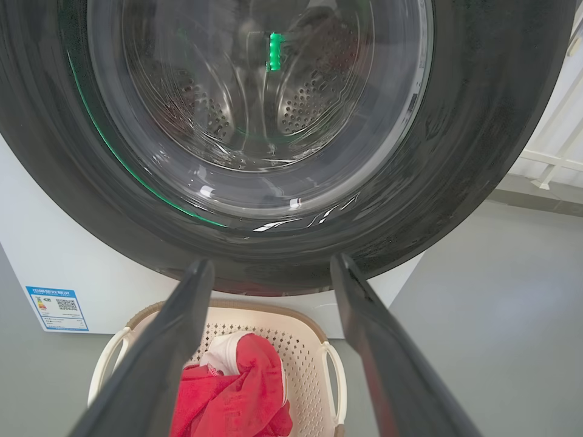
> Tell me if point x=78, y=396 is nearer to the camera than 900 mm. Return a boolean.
True
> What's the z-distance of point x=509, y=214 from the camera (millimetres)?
1256 mm.
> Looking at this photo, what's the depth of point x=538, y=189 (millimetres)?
1362 mm.
